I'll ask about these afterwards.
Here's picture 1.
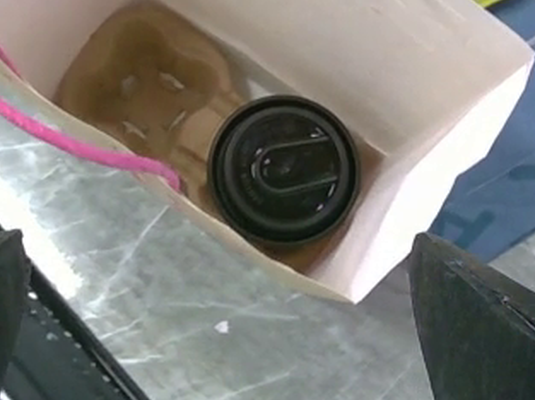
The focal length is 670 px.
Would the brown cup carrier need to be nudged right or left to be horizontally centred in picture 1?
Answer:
right
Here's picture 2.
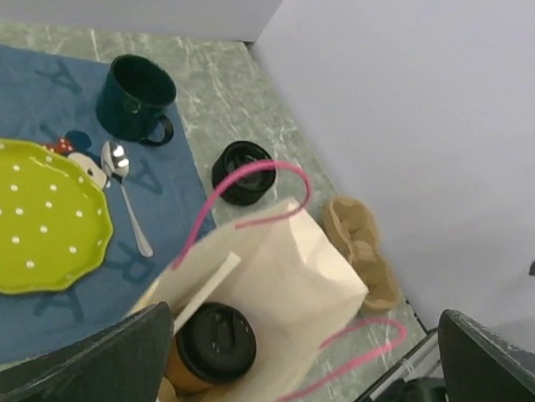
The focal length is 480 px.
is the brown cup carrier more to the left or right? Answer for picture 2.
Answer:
right
